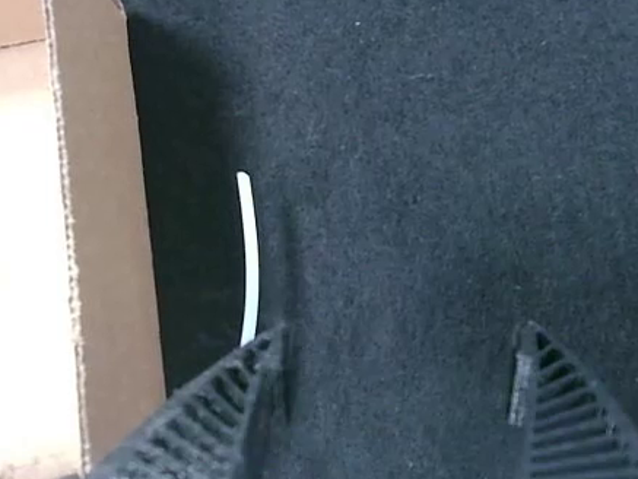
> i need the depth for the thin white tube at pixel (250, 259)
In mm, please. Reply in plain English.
The estimated depth of the thin white tube at pixel (250, 259) from the camera is 184 mm.
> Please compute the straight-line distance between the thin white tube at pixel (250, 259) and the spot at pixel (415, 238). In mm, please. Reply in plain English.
The straight-line distance between the thin white tube at pixel (250, 259) and the spot at pixel (415, 238) is 46 mm.
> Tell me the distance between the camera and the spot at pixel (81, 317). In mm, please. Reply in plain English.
Measured from the camera, the spot at pixel (81, 317) is 123 mm away.
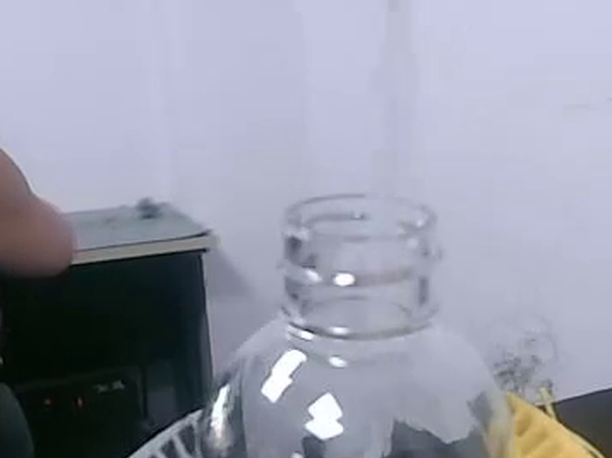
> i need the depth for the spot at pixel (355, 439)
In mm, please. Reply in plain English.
The estimated depth of the spot at pixel (355, 439) from the camera is 100 mm.
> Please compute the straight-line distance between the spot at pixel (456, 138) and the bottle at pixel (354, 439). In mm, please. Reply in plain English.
The straight-line distance between the spot at pixel (456, 138) and the bottle at pixel (354, 439) is 1165 mm.
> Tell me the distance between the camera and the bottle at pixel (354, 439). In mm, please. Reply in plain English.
Measured from the camera, the bottle at pixel (354, 439) is 100 mm away.
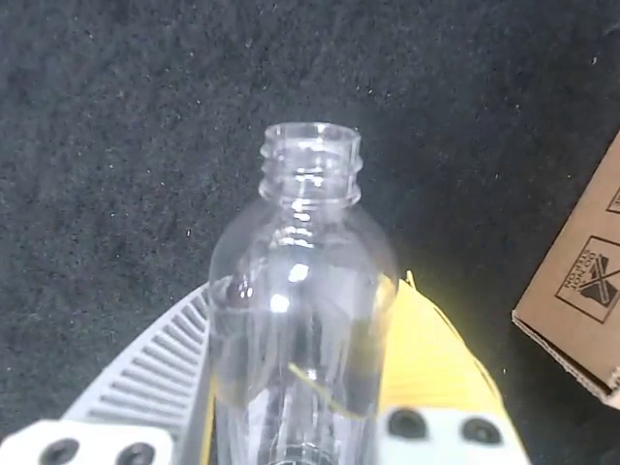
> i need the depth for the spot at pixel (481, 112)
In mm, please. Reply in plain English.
The estimated depth of the spot at pixel (481, 112) from the camera is 151 mm.
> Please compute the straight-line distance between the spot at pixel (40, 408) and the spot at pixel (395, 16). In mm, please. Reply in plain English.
The straight-line distance between the spot at pixel (40, 408) and the spot at pixel (395, 16) is 190 mm.
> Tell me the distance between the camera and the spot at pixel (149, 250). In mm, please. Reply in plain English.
Measured from the camera, the spot at pixel (149, 250) is 157 mm away.
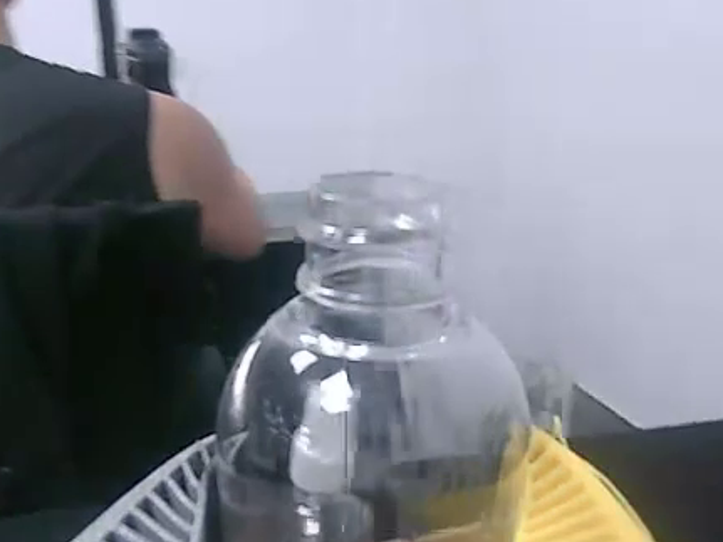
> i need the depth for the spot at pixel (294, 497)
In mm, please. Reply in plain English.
The estimated depth of the spot at pixel (294, 497) from the camera is 99 mm.
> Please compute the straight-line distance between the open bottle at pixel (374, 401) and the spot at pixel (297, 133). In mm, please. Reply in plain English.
The straight-line distance between the open bottle at pixel (374, 401) and the spot at pixel (297, 133) is 1873 mm.
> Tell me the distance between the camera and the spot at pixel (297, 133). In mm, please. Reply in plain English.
Measured from the camera, the spot at pixel (297, 133) is 1929 mm away.
